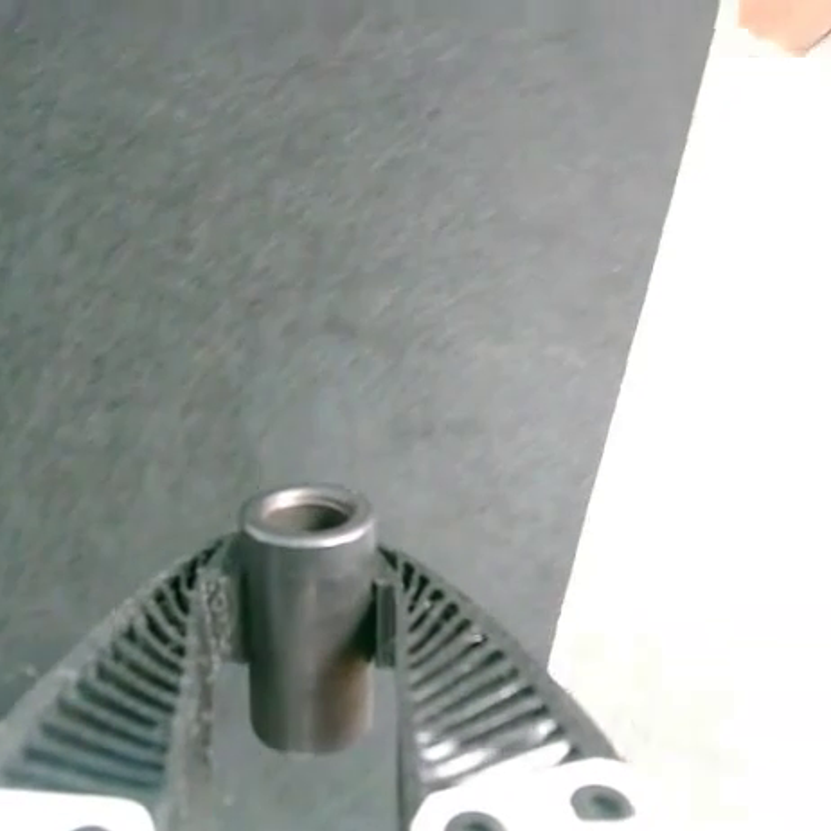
Q1. Could you tell me how long the grey sleeve is in the real world, in cm?
A1. 4.2cm, roughly.

Q2. need width of the grey sleeve
Use cm.
A2. Around 2.0cm, I'd say.

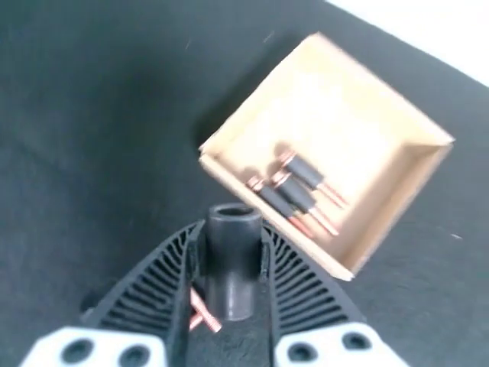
Q3. Could you tell me how long the black sleeve is in the real world, in cm?
A3. 4.2cm, roughly.

Q4. need width of the black sleeve
Use cm.
A4. Around 1.9cm, I'd say.

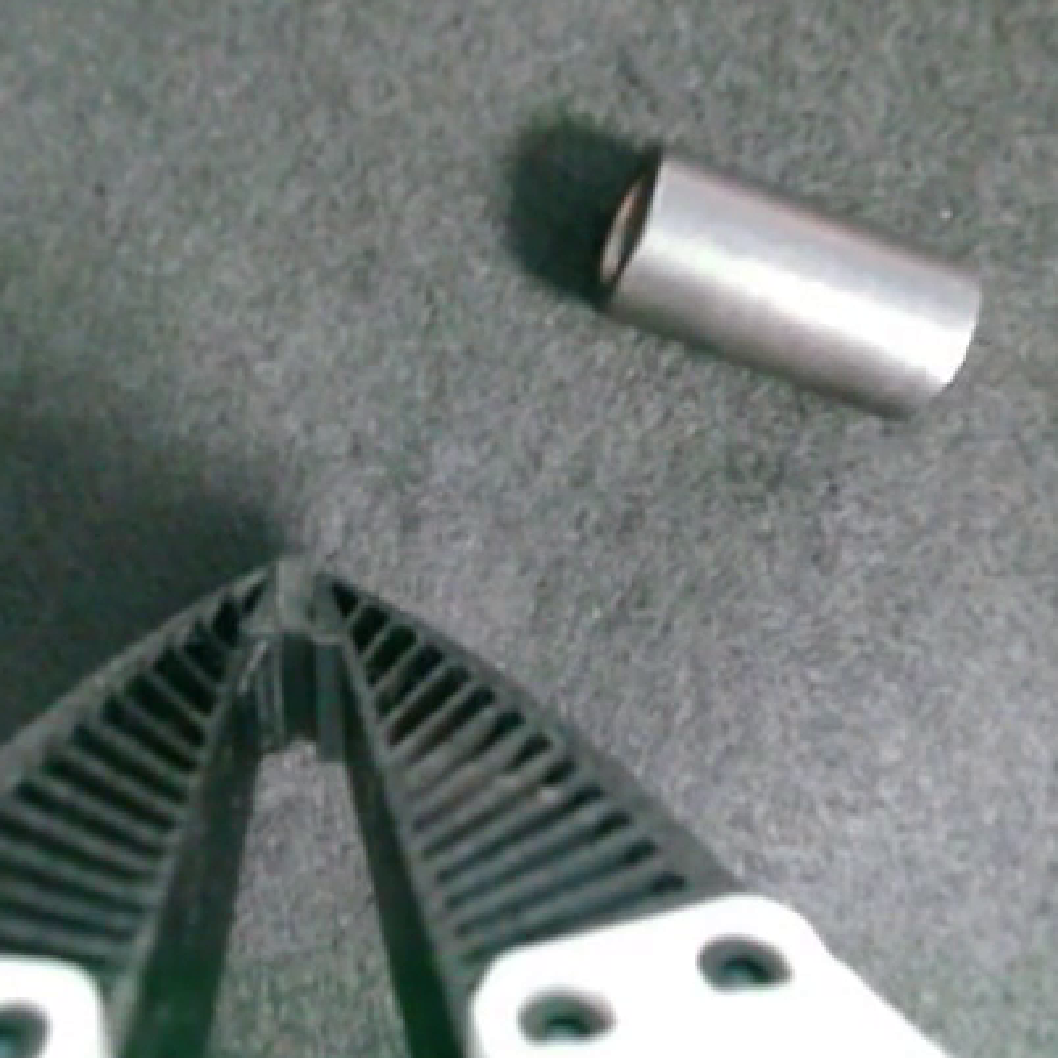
Q5. Could you tell me how long the sleeve is in the real world, in cm?
A5. 3.7cm, roughly.

Q6. need width of the sleeve
Use cm.
A6. Around 1.6cm, I'd say.

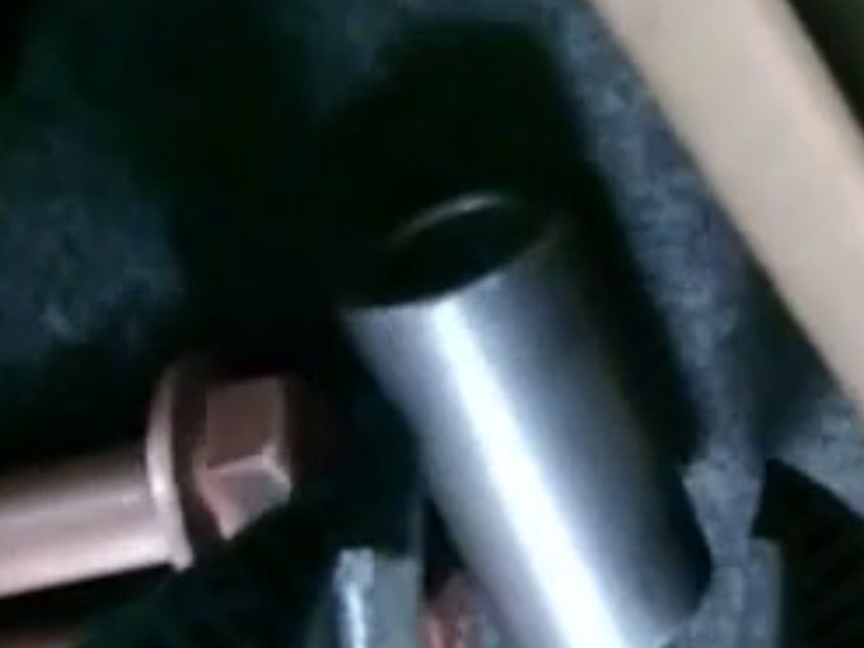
Q7. Could you tell me how long the dark sleeve is in the real world, in cm?
A7. 4.0cm, roughly.

Q8. need width of the dark sleeve
Use cm.
A8. Around 1.8cm, I'd say.

